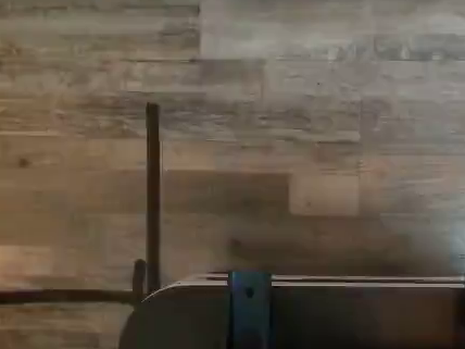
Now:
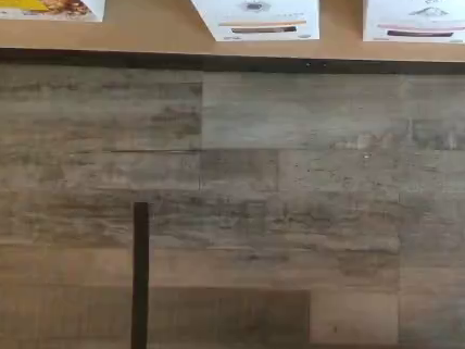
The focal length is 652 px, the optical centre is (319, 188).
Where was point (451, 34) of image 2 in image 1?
out of view
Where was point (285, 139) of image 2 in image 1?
[268, 51]
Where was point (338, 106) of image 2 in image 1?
[312, 23]
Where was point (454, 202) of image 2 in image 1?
[405, 103]
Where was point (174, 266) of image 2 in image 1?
[180, 154]
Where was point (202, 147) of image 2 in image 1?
[201, 58]
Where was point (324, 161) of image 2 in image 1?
[300, 69]
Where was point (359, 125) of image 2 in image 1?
[329, 40]
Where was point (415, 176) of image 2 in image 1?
[374, 82]
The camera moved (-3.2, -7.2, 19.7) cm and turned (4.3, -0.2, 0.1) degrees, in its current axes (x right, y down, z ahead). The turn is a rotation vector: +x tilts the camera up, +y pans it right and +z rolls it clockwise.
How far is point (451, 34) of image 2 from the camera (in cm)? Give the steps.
Same point in image 1: out of view, so can't triangulate
Depth ≈ 70.6 cm
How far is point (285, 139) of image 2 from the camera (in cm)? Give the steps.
Same point in image 1: (268, 51)
Lens distortion: small
With the camera's turn undone = (268, 51) rotated by (-4.3, 0.2, -0.1) degrees = (271, 102)
Disparity in y = 102 - 139 = -37 px
Pixels from centre = 102 - 188 = -86 px
Depth = (focal length × move down - pixels from centre × move ahead) / disparity = (652 × (-7.2) - (-86) × 19.7) / (-37) = (-4694.4 - (-1694.2)) / (-37) = -3000.2 / (-37) = 81.1 cm
